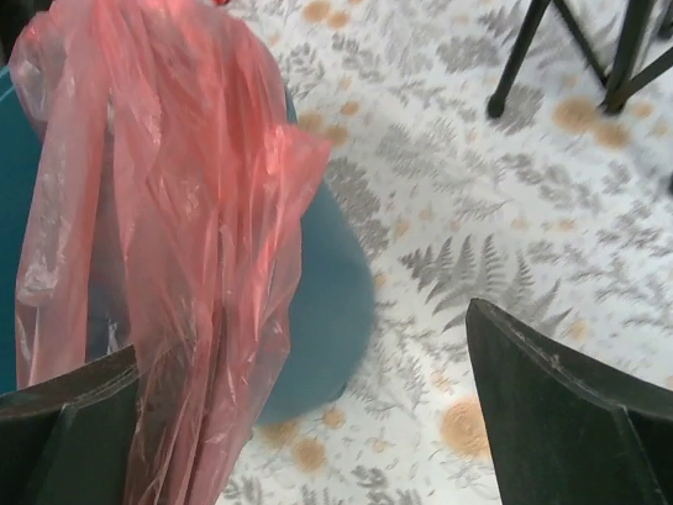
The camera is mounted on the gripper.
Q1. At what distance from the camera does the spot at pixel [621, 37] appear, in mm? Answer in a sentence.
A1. The z-distance from the camera to the spot at pixel [621, 37] is 371 mm.

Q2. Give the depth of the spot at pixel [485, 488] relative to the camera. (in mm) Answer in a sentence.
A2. The spot at pixel [485, 488] lies at roughly 378 mm from the camera.

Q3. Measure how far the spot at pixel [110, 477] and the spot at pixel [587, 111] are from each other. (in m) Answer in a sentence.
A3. The real-world distance between the spot at pixel [110, 477] and the spot at pixel [587, 111] is approximately 0.508 m.

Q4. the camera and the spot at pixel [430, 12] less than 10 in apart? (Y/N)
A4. N

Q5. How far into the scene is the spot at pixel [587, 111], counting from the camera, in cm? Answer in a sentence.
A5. The estimated depth of the spot at pixel [587, 111] from the camera is 46.3 cm.

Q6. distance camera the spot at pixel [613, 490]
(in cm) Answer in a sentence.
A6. From the lens, the spot at pixel [613, 490] is about 6.6 cm away.

